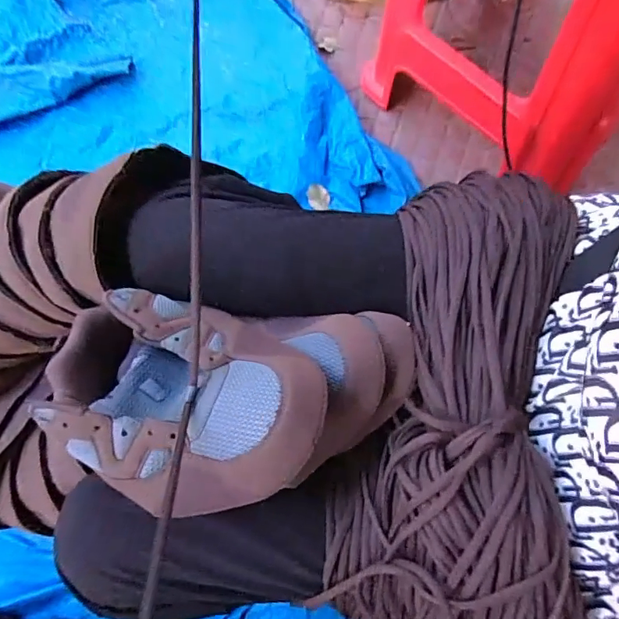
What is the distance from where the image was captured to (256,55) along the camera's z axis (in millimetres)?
839

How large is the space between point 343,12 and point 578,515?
921 millimetres

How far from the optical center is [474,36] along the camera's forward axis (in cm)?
86.1

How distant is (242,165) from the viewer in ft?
2.715

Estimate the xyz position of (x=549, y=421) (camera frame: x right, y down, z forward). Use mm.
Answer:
(159, 75, 297)

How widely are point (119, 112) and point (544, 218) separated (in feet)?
2.597

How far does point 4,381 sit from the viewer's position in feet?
1.459

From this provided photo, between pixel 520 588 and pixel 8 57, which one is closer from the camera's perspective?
pixel 520 588

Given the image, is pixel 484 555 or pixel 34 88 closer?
pixel 484 555

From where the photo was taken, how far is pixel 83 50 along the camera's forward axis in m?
0.900

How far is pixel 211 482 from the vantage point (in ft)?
0.953

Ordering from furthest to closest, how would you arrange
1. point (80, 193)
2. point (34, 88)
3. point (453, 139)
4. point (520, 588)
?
1. point (34, 88)
2. point (453, 139)
3. point (80, 193)
4. point (520, 588)

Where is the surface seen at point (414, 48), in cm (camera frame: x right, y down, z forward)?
(15.4, -37.7, 68.2)

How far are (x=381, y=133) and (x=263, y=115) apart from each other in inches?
8.04

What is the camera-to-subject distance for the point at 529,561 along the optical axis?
10.21 inches

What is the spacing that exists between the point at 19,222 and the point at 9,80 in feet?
2.078

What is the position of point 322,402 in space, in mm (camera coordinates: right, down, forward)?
(9, 60, 298)

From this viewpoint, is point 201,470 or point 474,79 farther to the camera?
point 474,79

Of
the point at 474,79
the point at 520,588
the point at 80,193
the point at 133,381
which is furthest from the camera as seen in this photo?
the point at 474,79

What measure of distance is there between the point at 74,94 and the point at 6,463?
0.716 m

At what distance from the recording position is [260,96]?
32.50 inches

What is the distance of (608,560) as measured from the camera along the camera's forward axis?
260 mm

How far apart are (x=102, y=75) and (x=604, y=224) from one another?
86.1 cm
